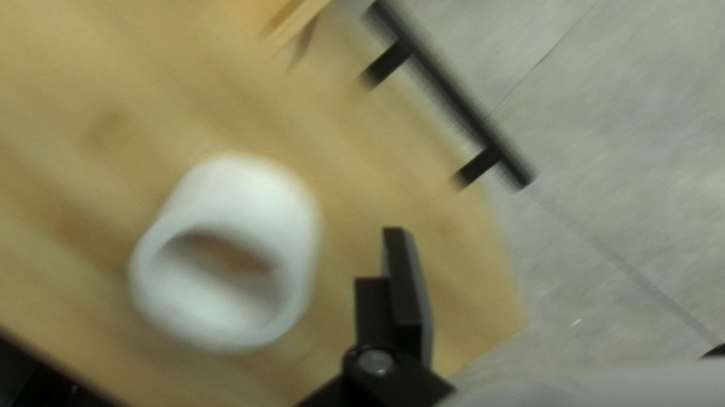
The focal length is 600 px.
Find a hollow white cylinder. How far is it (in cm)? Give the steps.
Pixel: (222, 262)
Edge pixels: (179, 339), (290, 173)
Span in the image = √((290 - 179)² + (339 - 173)²) = 200 px
Real span ≈ 8.1 cm
Distance from the camera = focal length · real span / span in the image = 600 · 8.1 / 200 = 24.3 cm
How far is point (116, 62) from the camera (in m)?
0.219
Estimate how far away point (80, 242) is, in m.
0.262
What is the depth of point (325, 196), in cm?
24.9
